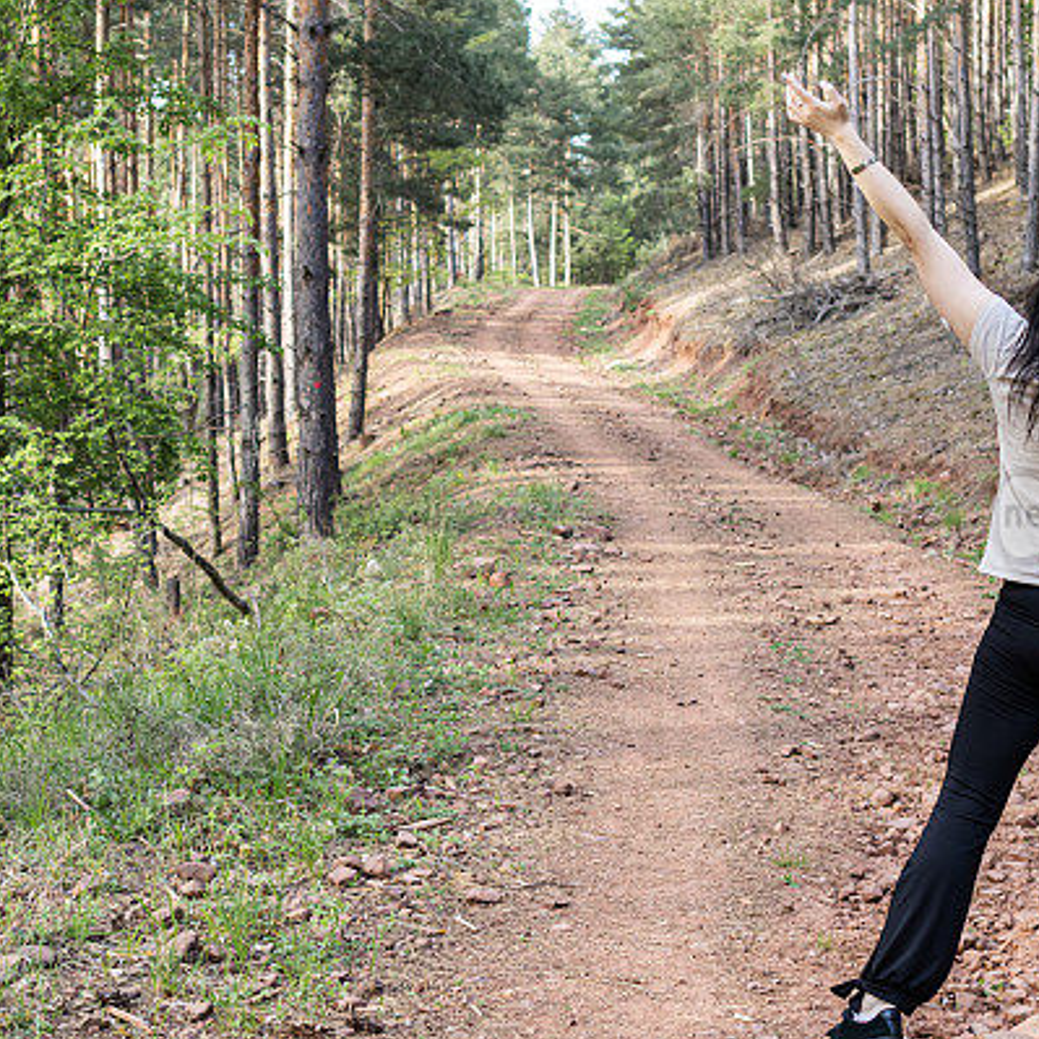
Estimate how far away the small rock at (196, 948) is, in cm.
468.8
